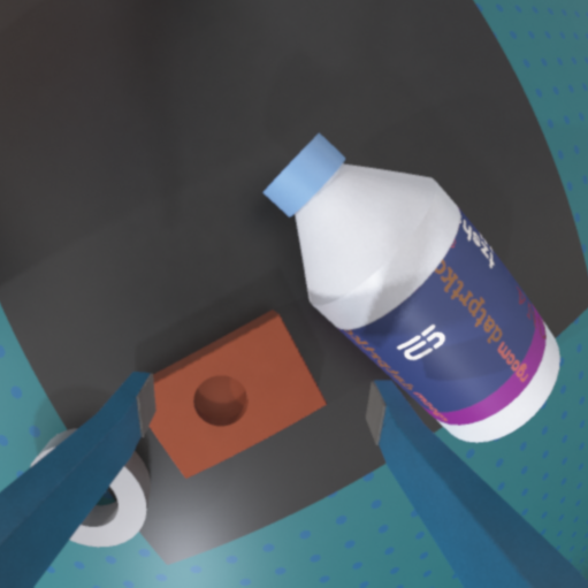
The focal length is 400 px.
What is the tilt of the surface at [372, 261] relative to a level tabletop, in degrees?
45 degrees.
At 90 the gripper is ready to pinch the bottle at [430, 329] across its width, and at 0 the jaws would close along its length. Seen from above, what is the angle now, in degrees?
40 degrees.
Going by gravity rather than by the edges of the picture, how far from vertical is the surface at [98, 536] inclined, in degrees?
90 degrees.
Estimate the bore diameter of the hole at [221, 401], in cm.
2.3 centimetres.
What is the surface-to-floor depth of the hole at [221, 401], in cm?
0.7 centimetres.
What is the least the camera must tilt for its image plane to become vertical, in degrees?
76 degrees.
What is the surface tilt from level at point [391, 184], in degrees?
47 degrees.
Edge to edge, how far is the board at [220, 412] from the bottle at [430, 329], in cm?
1.4 centimetres.
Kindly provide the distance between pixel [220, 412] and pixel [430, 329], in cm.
9.5 centimetres.
